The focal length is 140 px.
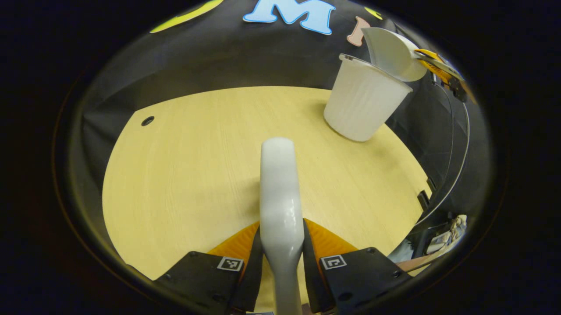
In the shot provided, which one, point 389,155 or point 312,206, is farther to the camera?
point 389,155

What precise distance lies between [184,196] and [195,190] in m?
0.028

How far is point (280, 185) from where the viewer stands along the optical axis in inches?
5.04

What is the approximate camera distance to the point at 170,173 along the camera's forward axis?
9.45 inches

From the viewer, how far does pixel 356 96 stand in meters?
0.288

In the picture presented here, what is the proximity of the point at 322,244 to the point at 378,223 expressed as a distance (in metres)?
0.262

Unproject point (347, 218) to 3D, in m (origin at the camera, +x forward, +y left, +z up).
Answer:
(0.242, -0.138, -0.138)

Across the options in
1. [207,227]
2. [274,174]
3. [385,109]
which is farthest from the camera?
[385,109]

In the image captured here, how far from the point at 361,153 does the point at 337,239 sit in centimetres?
35.3

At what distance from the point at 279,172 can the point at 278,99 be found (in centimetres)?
43.4

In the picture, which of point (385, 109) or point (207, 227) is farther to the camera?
point (385, 109)

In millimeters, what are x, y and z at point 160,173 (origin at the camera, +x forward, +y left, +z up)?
(233, 274, -37)

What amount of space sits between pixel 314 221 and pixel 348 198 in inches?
3.96

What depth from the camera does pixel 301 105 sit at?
0.474 m

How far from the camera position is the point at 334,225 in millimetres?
230

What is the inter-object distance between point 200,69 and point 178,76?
9.5 cm

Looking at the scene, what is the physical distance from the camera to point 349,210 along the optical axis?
0.254m

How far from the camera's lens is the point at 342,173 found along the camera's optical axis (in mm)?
313

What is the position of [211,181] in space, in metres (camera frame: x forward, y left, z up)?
(0.252, 0.136, -0.050)

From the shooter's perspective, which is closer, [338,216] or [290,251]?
[290,251]

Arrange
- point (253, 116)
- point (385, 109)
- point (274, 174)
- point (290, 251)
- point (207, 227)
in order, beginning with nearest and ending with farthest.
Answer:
1. point (290, 251)
2. point (274, 174)
3. point (207, 227)
4. point (385, 109)
5. point (253, 116)

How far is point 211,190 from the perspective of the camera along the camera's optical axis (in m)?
0.240

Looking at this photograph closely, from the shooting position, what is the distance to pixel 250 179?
0.270 meters
